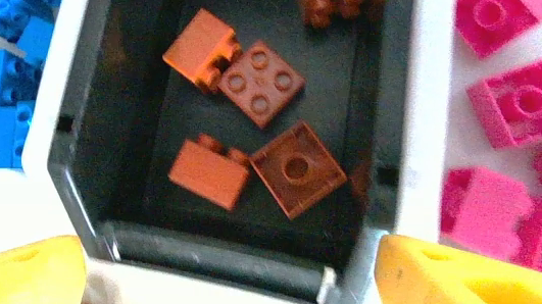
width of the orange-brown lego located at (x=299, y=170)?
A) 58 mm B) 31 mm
B)
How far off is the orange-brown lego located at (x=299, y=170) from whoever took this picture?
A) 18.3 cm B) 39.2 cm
A)
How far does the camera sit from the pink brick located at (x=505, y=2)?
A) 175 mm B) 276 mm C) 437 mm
A)
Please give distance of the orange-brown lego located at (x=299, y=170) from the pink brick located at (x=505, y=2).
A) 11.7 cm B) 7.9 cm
A)
